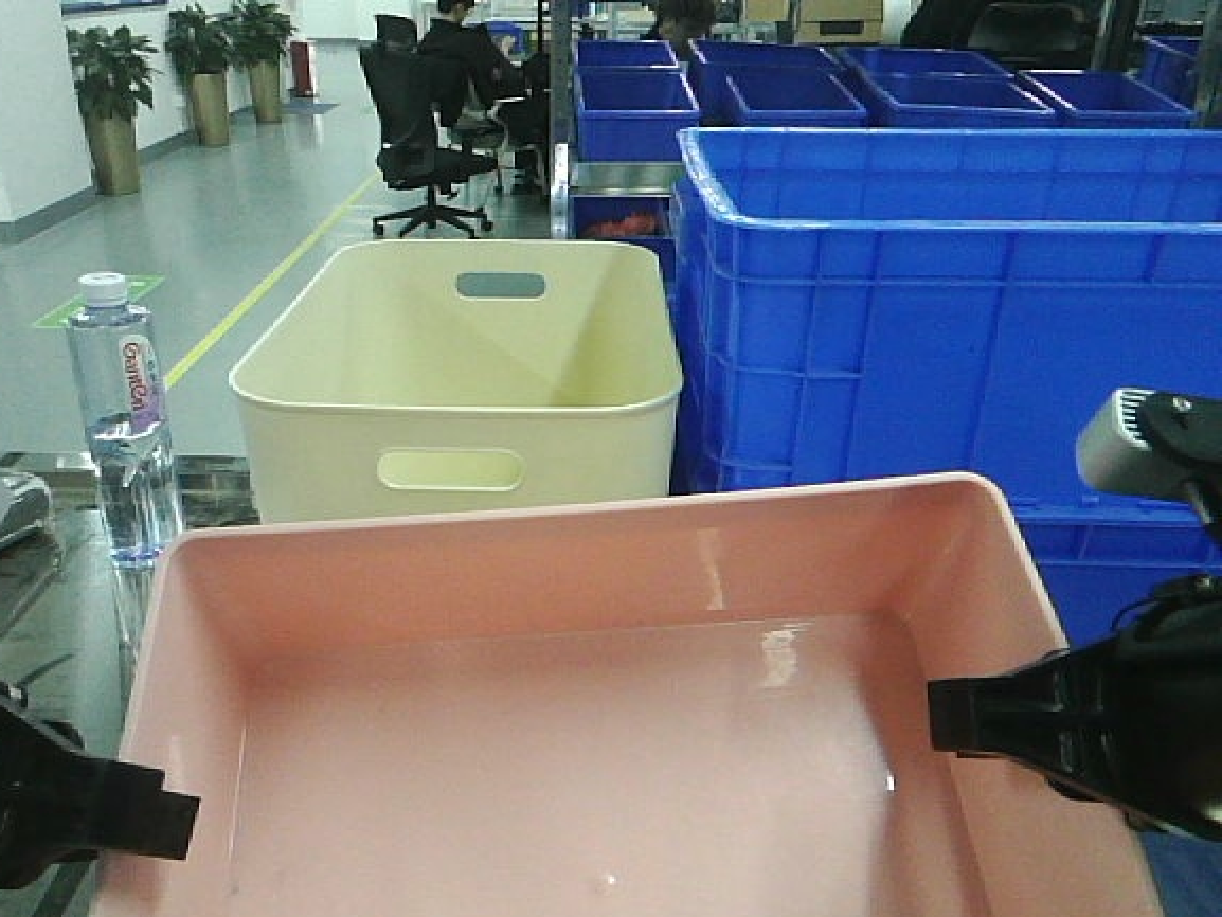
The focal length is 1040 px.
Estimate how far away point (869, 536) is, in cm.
42.7
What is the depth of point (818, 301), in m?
0.530
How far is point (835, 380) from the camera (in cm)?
54.9
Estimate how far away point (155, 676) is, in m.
0.374
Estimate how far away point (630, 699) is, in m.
0.459
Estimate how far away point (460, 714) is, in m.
0.460
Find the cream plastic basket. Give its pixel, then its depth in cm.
(369, 378), 87.9 cm
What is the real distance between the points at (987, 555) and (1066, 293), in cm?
20.0
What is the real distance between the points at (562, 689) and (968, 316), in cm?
28.6
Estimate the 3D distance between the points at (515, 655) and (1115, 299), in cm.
35.0
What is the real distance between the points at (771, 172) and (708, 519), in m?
0.479
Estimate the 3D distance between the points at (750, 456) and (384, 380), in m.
0.420
